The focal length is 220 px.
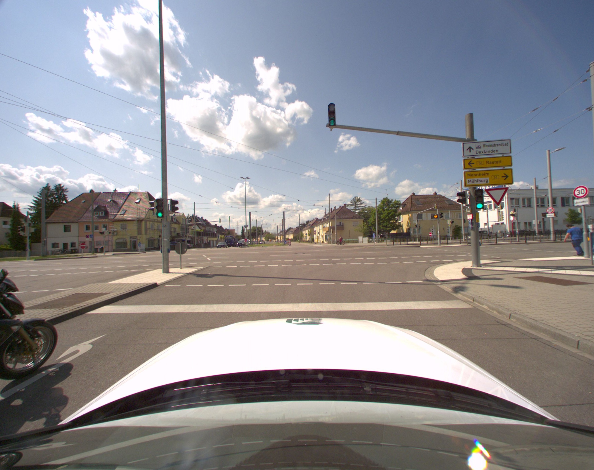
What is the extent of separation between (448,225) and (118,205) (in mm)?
67943

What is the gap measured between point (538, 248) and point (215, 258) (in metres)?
22.8

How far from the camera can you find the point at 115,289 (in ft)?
20.2

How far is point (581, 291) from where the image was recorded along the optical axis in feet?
16.5

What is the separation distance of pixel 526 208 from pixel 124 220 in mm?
82711

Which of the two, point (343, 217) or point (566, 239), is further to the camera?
point (343, 217)

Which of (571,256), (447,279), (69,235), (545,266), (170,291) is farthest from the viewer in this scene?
(69,235)

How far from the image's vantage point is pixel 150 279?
803 cm

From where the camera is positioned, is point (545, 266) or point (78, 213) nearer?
point (545, 266)

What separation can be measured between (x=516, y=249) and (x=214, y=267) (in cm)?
2022

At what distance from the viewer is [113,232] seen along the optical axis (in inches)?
1702

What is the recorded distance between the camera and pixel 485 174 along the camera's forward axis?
891 cm

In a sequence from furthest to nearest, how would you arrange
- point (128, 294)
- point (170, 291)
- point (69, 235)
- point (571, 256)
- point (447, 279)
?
point (69, 235) > point (571, 256) > point (447, 279) > point (170, 291) > point (128, 294)

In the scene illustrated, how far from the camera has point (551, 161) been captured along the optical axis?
21.5m

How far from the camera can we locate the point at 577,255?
11571mm

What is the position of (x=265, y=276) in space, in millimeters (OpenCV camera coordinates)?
(-1349, 1584, 8426)

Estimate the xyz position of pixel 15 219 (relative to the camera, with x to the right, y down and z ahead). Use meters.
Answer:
(-52.92, -2.51, 41.15)

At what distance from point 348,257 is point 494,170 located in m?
8.00

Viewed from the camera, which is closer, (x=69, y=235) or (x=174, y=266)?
(x=174, y=266)

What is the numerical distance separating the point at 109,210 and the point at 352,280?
55903 mm

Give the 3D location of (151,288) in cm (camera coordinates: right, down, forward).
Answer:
(-447, 161, 662)

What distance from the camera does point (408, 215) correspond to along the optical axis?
4585 centimetres

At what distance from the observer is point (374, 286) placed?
6.62 metres
